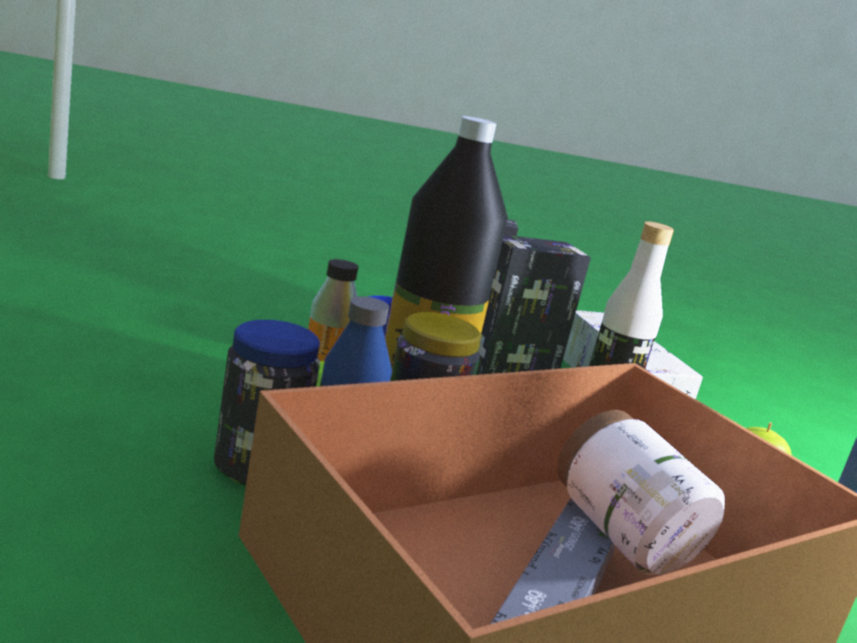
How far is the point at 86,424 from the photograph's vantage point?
737 mm

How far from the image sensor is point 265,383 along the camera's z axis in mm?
661

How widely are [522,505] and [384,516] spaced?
13.4 cm

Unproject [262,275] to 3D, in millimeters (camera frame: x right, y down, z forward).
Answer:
(-236, -66, 1211)

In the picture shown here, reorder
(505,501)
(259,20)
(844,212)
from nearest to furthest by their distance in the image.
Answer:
(505,501) < (259,20) < (844,212)

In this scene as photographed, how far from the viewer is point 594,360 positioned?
3.058 ft

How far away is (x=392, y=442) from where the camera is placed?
67.3cm

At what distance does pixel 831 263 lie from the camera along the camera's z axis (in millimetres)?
2252

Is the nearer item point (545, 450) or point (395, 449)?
point (395, 449)

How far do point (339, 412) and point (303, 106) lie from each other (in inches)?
104.78

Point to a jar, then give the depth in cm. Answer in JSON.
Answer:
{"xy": [640, 491], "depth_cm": 61.1}

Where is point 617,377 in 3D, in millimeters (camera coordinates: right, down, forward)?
(176, 52, 794)

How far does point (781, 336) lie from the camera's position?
1464 mm

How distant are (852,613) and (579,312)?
511 mm

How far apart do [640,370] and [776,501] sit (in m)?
0.171

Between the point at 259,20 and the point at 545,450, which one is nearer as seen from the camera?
the point at 545,450

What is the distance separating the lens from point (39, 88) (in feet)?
7.636

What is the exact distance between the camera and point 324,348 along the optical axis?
0.840 metres
